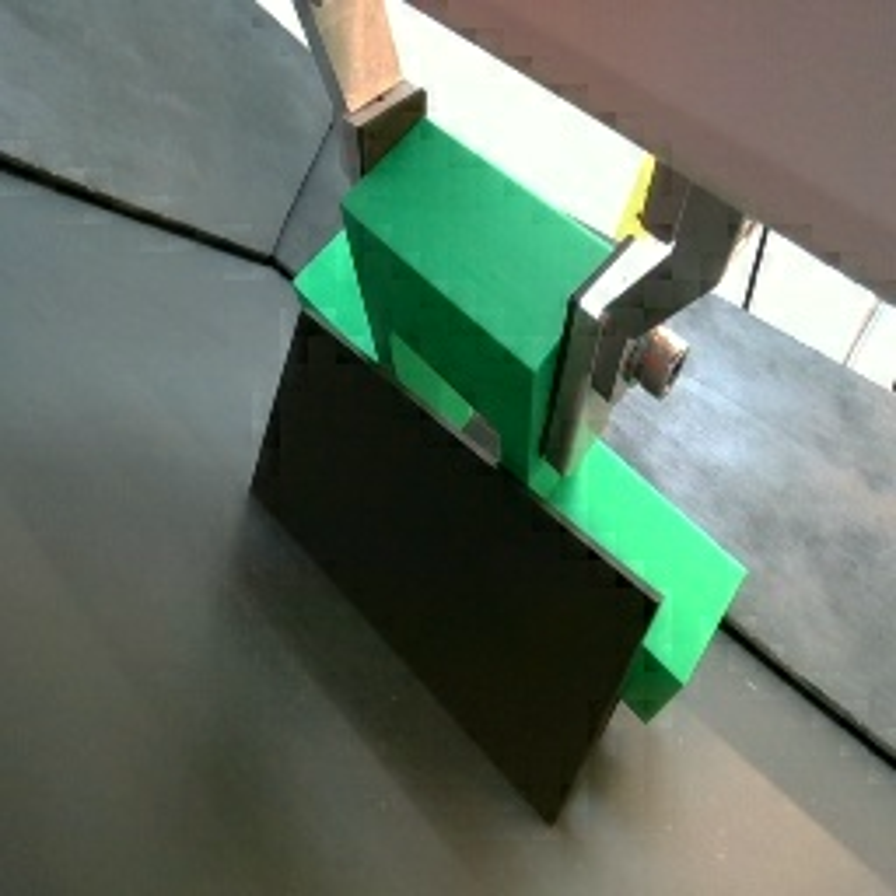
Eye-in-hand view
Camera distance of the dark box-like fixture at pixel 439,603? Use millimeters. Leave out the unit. 146
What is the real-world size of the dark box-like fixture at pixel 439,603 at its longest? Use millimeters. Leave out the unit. 117
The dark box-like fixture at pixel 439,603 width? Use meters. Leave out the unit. 0.05
